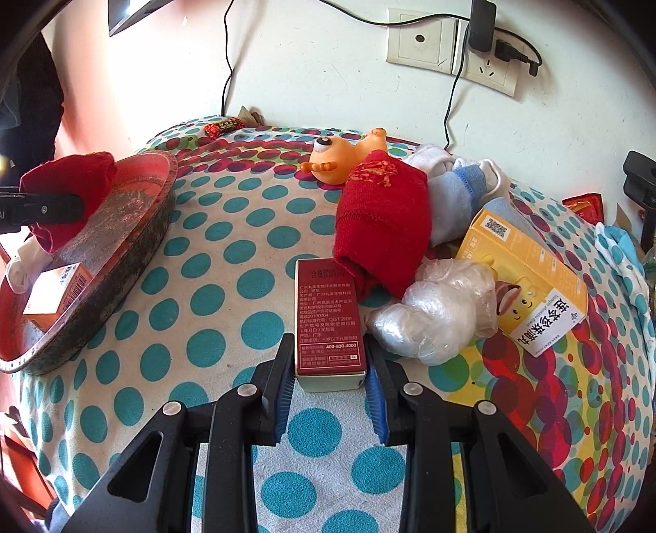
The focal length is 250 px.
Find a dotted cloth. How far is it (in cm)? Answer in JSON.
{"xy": [210, 308], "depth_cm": 14.2}
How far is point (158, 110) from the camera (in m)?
0.392
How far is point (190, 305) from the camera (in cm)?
14.3
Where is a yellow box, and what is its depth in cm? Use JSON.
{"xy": [540, 297], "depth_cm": 9.6}
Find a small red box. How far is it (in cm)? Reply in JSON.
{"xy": [331, 359], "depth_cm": 9.5}
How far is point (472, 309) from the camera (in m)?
0.098
